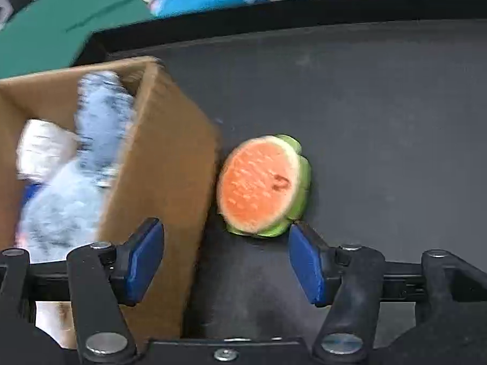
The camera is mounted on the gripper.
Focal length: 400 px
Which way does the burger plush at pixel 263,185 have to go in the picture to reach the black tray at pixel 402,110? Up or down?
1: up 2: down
1
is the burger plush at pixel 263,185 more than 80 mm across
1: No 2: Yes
1
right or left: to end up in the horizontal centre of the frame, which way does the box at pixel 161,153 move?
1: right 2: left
1
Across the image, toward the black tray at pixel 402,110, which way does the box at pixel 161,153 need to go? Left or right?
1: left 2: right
2
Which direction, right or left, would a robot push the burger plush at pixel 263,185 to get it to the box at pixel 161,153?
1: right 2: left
2
